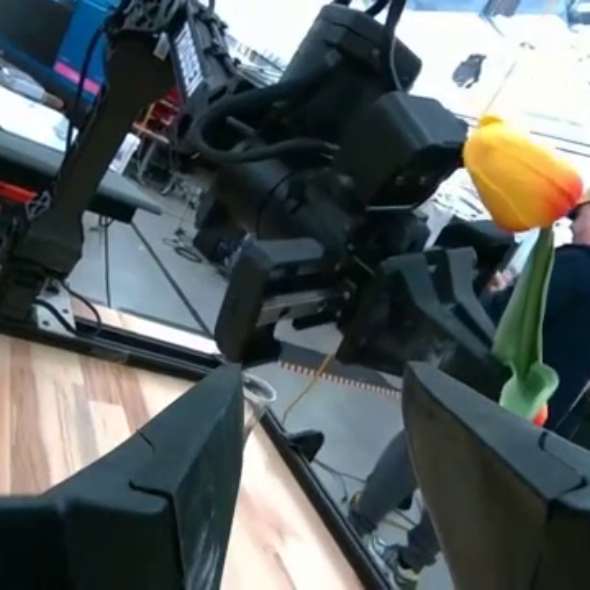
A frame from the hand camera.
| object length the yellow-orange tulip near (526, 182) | 4.5 centimeters |
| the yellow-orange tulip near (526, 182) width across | 3.0 centimeters |
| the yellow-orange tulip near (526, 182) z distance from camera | 19.6 centimeters |
